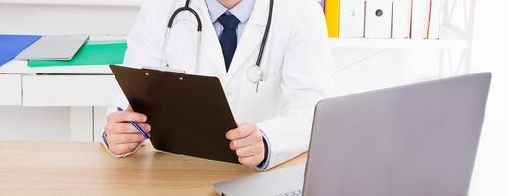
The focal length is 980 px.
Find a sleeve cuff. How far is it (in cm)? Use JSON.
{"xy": [113, 154], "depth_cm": 231.8}
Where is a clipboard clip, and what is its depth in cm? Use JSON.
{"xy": [162, 69], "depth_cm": 211.3}
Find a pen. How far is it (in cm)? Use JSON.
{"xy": [136, 126], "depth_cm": 227.1}
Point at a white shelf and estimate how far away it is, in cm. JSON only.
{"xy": [441, 43], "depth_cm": 362.4}
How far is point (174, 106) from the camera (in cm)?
212.7
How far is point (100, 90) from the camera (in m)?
3.46
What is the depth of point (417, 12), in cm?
360.9
